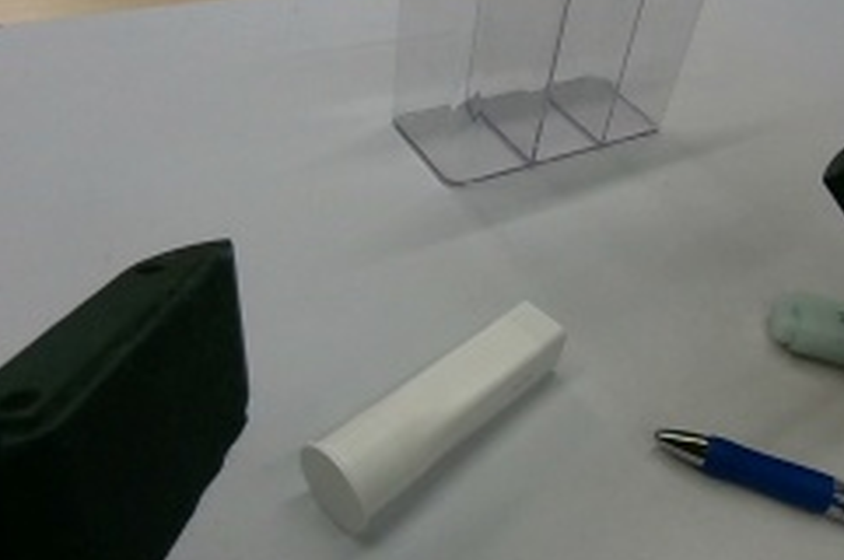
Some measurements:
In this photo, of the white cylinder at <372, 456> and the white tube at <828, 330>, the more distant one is the white tube.
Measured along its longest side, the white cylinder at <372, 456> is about 8.9 centimetres.
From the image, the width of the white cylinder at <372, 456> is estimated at 2.2 centimetres.
